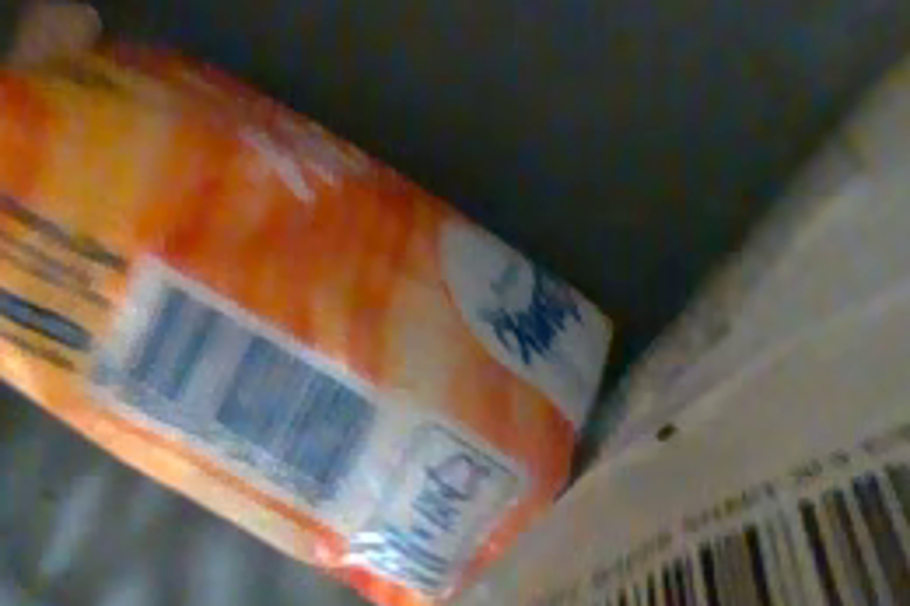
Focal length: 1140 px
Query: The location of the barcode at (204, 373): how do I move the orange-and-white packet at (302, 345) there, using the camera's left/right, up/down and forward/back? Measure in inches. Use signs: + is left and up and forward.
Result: [+0.4, -0.1, +0.0]
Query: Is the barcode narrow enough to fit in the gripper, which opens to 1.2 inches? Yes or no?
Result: yes
